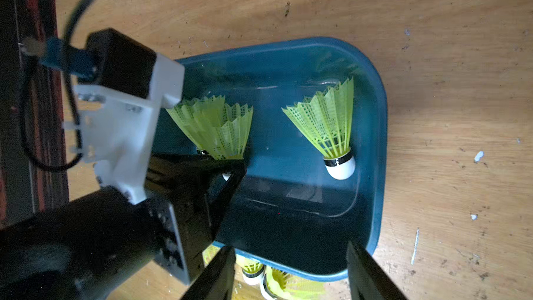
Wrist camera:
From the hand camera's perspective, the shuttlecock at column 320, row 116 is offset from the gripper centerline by 4 centimeters up.
